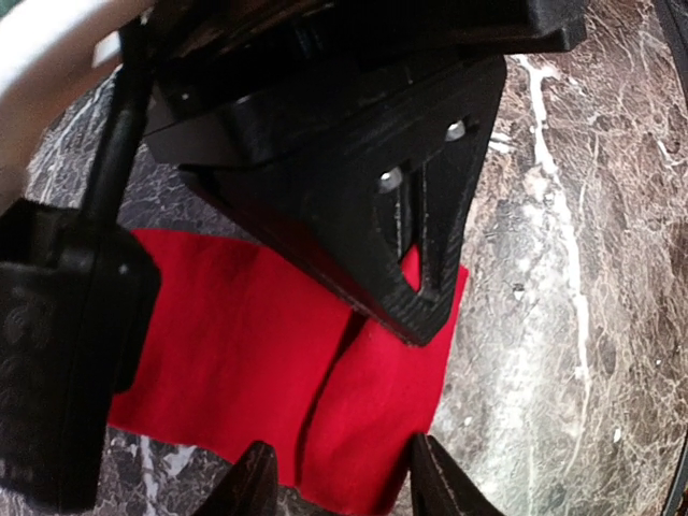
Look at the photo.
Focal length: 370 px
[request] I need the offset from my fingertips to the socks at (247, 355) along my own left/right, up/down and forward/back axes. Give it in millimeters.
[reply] To bring the fingertips to the socks at (247, 355), the gripper must move 32mm left, 6mm up and 34mm forward.
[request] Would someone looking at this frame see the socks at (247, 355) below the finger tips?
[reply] No.
